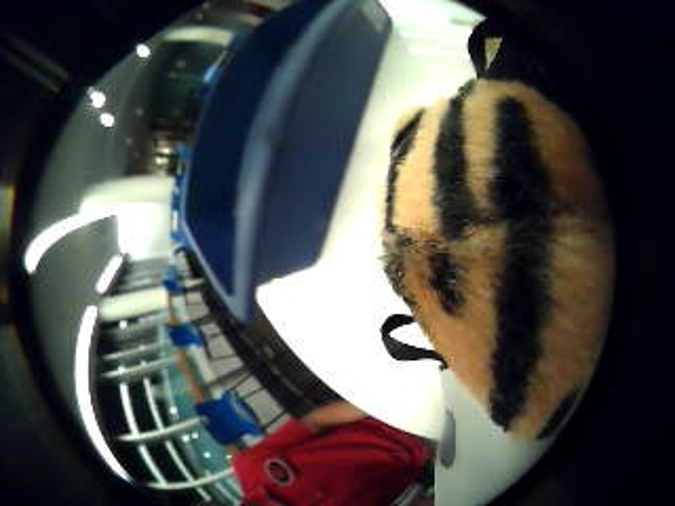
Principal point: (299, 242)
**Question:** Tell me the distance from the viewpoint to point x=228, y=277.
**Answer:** 14.8 centimetres

